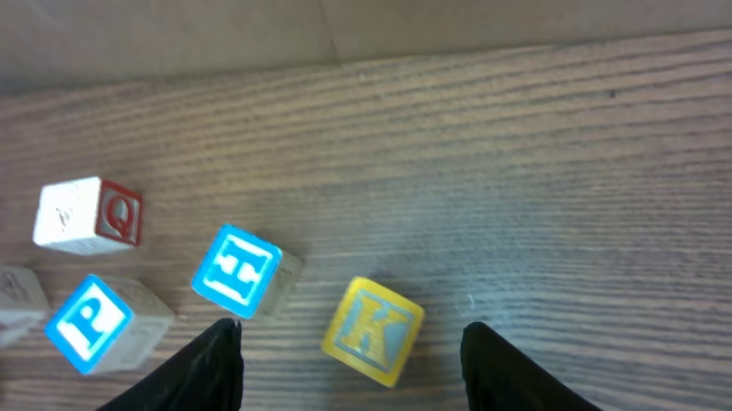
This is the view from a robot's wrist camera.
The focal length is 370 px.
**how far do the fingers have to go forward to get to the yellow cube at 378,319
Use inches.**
1.4in

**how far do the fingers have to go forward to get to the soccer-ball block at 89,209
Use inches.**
3.3in

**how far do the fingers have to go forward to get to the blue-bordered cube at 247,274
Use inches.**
2.1in

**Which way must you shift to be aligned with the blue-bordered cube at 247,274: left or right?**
Left

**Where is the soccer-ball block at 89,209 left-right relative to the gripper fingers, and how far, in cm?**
12.8cm left

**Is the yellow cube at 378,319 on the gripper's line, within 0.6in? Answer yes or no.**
No

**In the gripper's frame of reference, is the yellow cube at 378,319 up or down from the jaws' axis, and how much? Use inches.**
1.0in down

